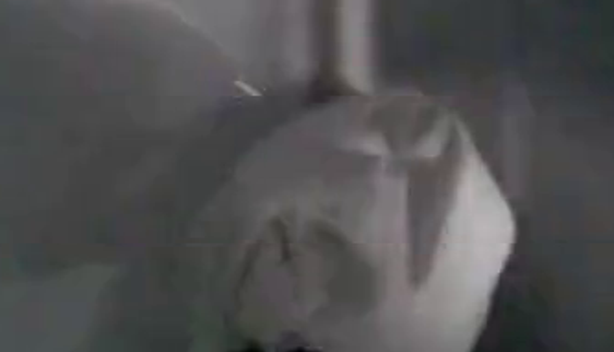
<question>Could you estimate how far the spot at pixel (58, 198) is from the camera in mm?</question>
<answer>Around 256 millimetres.</answer>
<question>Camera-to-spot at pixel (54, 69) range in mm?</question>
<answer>Around 243 millimetres.</answer>
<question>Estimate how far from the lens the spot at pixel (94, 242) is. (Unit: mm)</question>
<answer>Around 268 millimetres.</answer>
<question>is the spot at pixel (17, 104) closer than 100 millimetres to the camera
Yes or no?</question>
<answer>No.</answer>
